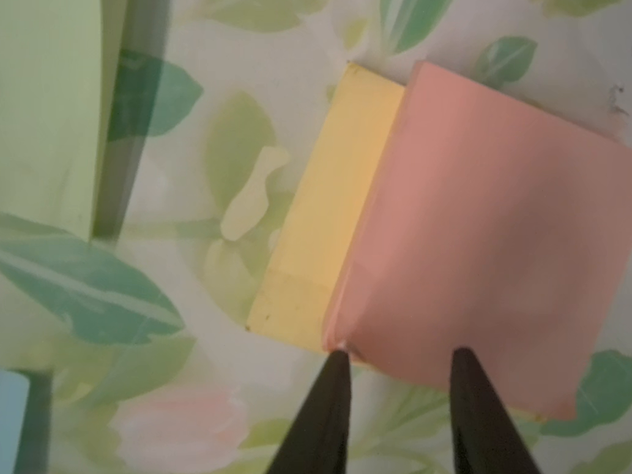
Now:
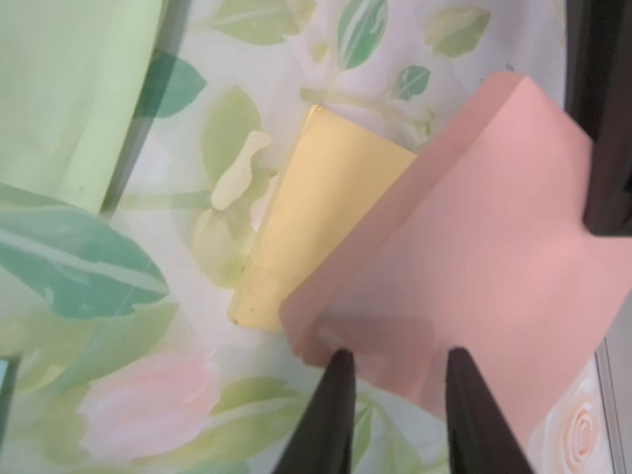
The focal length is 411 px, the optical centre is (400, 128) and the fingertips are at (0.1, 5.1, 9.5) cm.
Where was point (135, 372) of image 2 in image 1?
[159, 397]
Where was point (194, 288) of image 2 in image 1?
[210, 322]
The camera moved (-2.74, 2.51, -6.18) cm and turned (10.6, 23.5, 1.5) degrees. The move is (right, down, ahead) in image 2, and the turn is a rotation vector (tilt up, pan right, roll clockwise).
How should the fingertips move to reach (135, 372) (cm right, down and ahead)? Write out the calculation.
Match in image 1: (159, 397)
Lens distortion: small
With the camera's turn undone = (159, 397) rotated by (-10.6, -23.5, -1.5) degrees = (-262, 738)
Parallax in x = -262 − 135 = -397 px
Pixels from centre = -262 − 400 = -662 px
Depth = (focal length × move right − pixels from centre × move ahead) / parallax = (411 × (-2.74) − (-662) × (-6.18)) / (-397) = (-1126.14 − 4091.16) / (-397) = -5217.3 / (-397) = 13.1 cm
Right of the camera ≈ -8.5 cm
Down from the camera ≈ 7.2 cm
From the fingertips = (right, down, depth) − fingertips = (-8.5, 7.2, 13.1) − (0.1, 5.1, 9.5) = (-8.6, 2.1, 3.6) cm
Would closing now pinch that exact spot? no
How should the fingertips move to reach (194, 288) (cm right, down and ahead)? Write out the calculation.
Match in image 1: (210, 322)
Lens distortion: small
With the camera's turn undone = (210, 322) rotated by (-10.6, -23.5, -1.5) degrees = (-111, 544)
Parallax in x = -111 − 194 = -305 px
Pixels from centre = -111 − 400 = -511 px
Depth = (focal length × move right − pixels from centre × move ahead) / parallax = (411 × (-2.74) − (-511) × (-6.18)) / (-305) = (-1126.14 − 3157.98) / (-305) = -4284.12 / (-305) = 14.0 cm
Right of the camera ≈ -7.0 cm
Down from the camera ≈ 5.1 cm
From the fingertips = (right, down, depth) − fingertips = (-7.0, 5.1, 14.0) − (0.1, 5.1, 9.5) = (-7.1, 0.0, 4.5) cm
Would closing now pinch that exact spot? no
